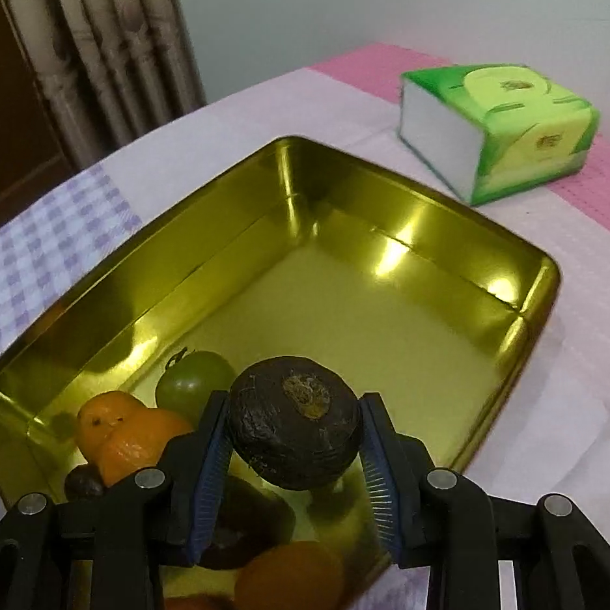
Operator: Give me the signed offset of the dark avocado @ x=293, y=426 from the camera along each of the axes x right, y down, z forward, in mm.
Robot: (0, 32, 97)
